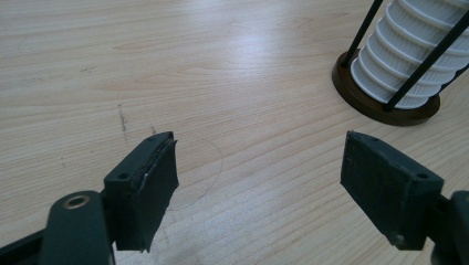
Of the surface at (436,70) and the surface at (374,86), the surface at (436,70) is higher.
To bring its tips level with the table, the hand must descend six centimetres.
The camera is sixteen centimetres above the table.
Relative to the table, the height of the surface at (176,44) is zero centimetres.
